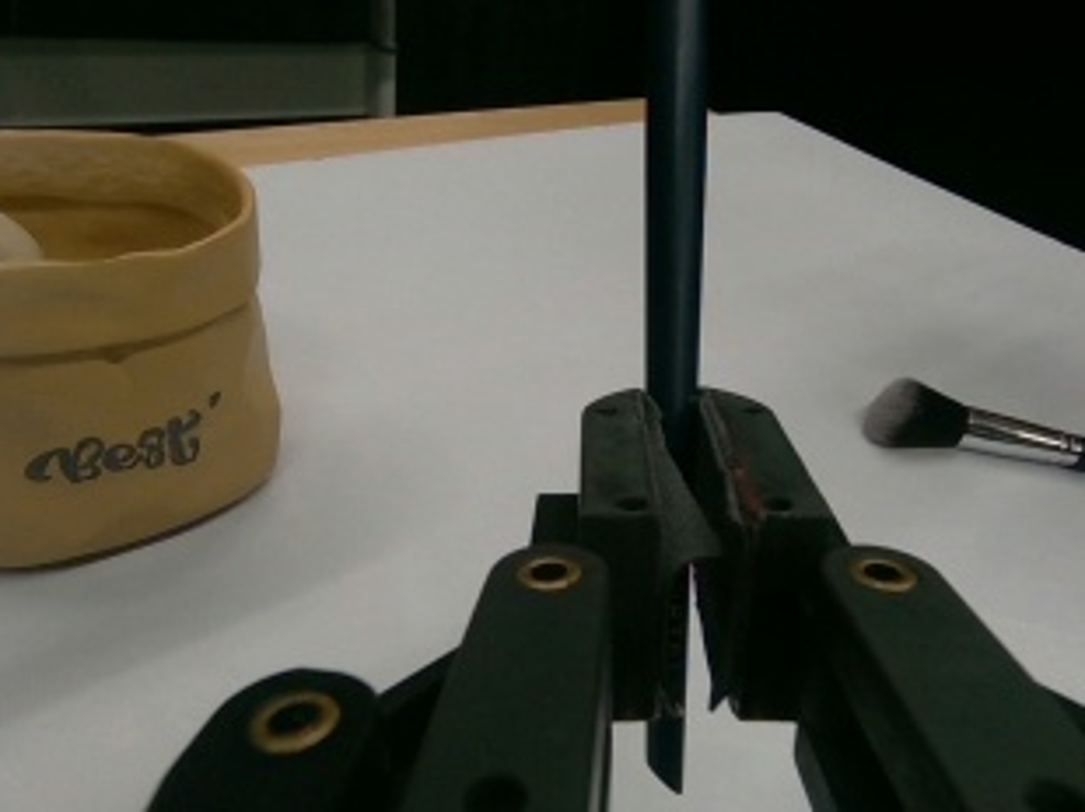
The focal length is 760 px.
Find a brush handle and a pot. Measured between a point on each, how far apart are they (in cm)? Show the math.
Brush handle: pixel (673, 211), depth ~ 8.7 cm
Pot: pixel (82, 351), depth ~ 14.8 cm
Difference in the image plane ~ 11.0 cm
Depth difference = 14.8 - 8.7 = 6.1 cm
Straight-line distance = sqrt(difference in the image plane**2 + depth difference**2) = sqrt(11.0**2 + 6.1**2) = 12.6 cm
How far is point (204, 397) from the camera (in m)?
0.173
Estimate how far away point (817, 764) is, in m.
0.074
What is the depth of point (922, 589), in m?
0.069
